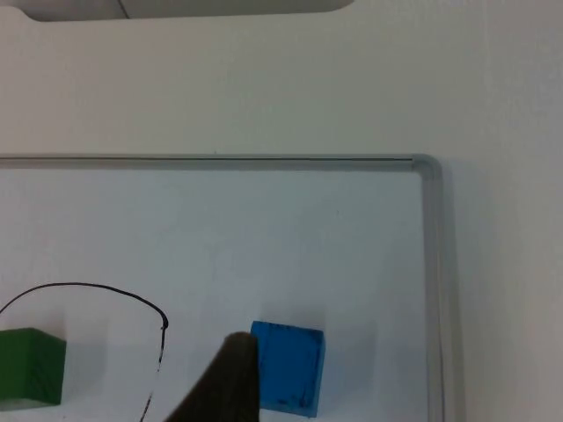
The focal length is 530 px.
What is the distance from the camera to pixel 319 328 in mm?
412

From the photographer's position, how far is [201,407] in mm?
87

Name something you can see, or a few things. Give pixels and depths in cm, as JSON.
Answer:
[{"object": "green cube", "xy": [30, 366], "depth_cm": 38.1}, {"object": "blue cube", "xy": [288, 366], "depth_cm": 34.9}]

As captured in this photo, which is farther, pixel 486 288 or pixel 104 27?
pixel 104 27

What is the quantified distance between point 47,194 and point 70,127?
80 millimetres

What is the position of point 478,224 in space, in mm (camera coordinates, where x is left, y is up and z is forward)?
(-161, 1, 436)

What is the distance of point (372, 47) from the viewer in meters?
0.538

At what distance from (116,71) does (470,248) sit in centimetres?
39.7

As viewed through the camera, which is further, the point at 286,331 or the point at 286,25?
the point at 286,25

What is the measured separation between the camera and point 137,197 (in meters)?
0.489

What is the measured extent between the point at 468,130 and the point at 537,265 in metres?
0.135

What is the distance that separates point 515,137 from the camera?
468mm

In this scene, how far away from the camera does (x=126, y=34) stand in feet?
1.949

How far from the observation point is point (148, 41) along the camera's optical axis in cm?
58.5

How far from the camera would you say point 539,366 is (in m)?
0.381

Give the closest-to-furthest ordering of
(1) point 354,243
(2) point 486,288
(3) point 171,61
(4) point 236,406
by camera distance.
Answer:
(4) point 236,406 → (2) point 486,288 → (1) point 354,243 → (3) point 171,61

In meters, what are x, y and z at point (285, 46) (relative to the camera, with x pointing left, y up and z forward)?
(-0.005, 0.186, 0.555)

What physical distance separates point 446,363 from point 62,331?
301mm
